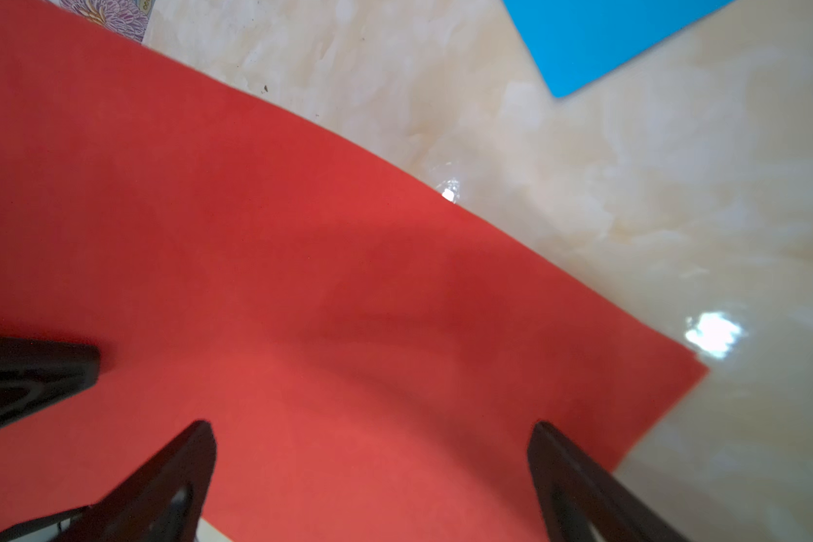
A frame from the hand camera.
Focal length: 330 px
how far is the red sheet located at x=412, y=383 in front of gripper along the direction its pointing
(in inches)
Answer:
I'd say 1.3 inches.
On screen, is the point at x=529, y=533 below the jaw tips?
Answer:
Yes.
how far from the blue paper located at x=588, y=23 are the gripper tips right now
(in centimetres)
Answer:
The gap is 14.9 centimetres.
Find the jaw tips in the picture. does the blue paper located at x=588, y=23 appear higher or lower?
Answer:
In the picture, the blue paper located at x=588, y=23 appears higher than the jaw tips.
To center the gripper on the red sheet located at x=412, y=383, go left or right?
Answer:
The answer is right.
